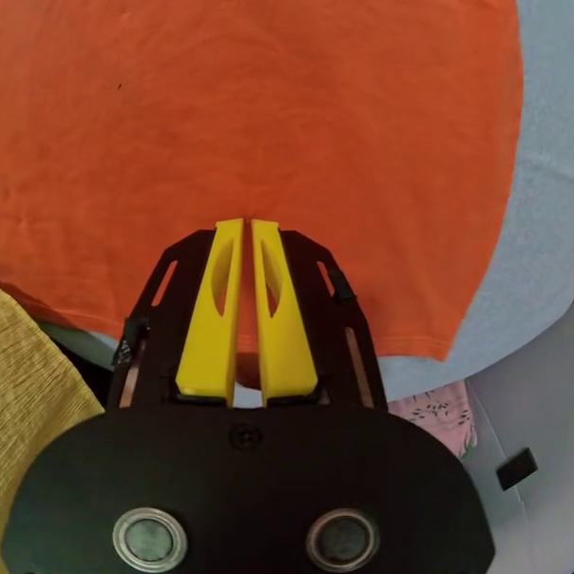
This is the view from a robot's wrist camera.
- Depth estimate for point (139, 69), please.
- Around 12.7 centimetres
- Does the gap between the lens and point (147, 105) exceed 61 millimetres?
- Yes
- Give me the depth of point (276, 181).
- Around 18.4 centimetres
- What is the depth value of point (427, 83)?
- Around 14.3 centimetres
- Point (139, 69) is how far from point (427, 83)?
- Around 21.4 centimetres
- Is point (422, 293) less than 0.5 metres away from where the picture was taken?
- Yes
